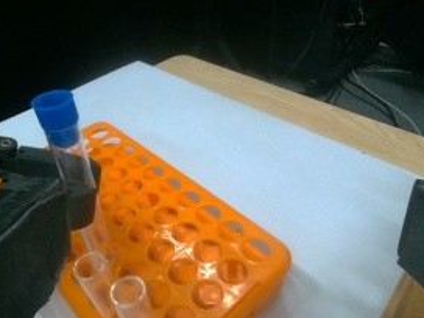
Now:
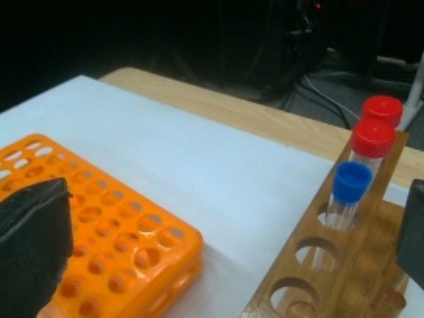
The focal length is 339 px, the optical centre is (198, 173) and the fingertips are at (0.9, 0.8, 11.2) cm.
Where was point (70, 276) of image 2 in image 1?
[151, 283]
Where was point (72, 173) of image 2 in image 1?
[143, 168]
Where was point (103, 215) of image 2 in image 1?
[180, 218]
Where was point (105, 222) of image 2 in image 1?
[182, 225]
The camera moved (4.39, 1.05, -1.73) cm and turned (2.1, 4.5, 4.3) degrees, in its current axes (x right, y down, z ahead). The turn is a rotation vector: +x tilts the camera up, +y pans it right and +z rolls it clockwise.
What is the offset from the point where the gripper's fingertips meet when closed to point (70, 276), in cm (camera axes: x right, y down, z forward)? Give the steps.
Match in image 1: (151, 283)
Lens distortion: small
Corrected for the turn = (151, 283) rotated by (-2.1, -4.5, -4.3) degrees = (132, 303)
Disparity in x = 132 − 70 = 62 px
Pixels from centre = 132 − 198 = -66 px
Depth = (focal length × move right − pixels from centre × move ahead) / disparity = (339 × 4.39 − (-66) × (-1.73)) / 62 = (1488.21 − 114.18) / 62 = 1374.03 / 62 = 22.2 cm
Right of the camera = (x − centre x) × depth / focal length = (70 − 198) × 22.2 / 339 = -8.4 cm
Down from the camera = (y − centre y) × depth / focal length = (276 − 173) × 22.2 / 339 = 6.7 cm
From the fingertips = (right, down, depth) − fingertips = (-8.4, 6.7, 22.2) − (0.9, 0.8, 11.2) = (-9.3, 5.9, 11.0) cm
Would closing now pinch that exact spot? no
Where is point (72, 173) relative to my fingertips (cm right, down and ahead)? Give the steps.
Match in image 1: (143, 168)
Lens distortion: small
Corrected for the turn = (143, 168) rotated by (-2.1, -4.5, -4.3) degrees = (116, 186)
Disparity in x = 116 − 72 = 44 px
Pixels from centre = 116 − 198 = -82 px
Depth = (focal length × move right − pixels from centre × move ahead) / disparity = (339 × 4.39 − (-82) × (-1.73)) / 44 = (1488.21 − 141.86) / 44 = 1346.35 / 44 = 30.6 cm
Right of the camera = (x − centre x) × depth / focal length = (72 − 198) × 30.6 / 339 = -11.4 cm
Down from the camera = (y − centre y) × depth / focal length = (173 − 173) × 30.6 / 339 = 0.0 cm
From the fingertips = (right, down, depth) − fingertips = (-11.4, 0.0, 30.6) − (0.9, 0.8, 11.2) = (-12.3, -0.8, 19.4) cm
Would closing now pinch that exact spot? no
